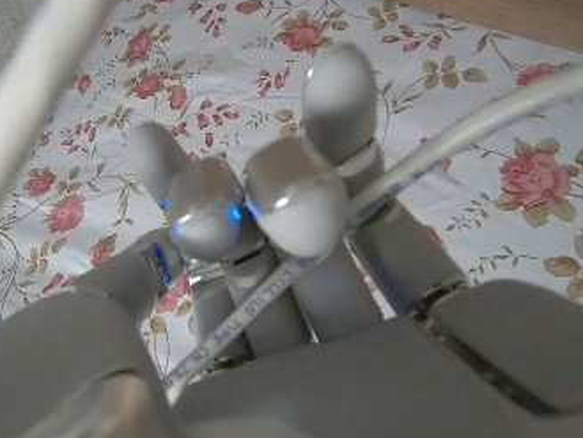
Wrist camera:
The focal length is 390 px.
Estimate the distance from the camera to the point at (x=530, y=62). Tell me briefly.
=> Around 20.5 inches.
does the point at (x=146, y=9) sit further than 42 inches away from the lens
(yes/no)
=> No
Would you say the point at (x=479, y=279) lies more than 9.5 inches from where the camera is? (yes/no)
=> Yes
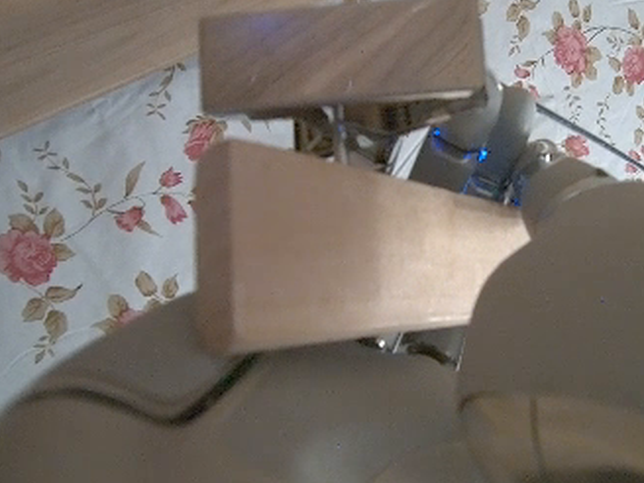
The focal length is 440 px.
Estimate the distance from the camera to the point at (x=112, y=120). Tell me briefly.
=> Around 19.4 inches.
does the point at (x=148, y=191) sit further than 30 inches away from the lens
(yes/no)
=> No
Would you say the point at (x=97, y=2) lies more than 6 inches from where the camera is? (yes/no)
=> Yes
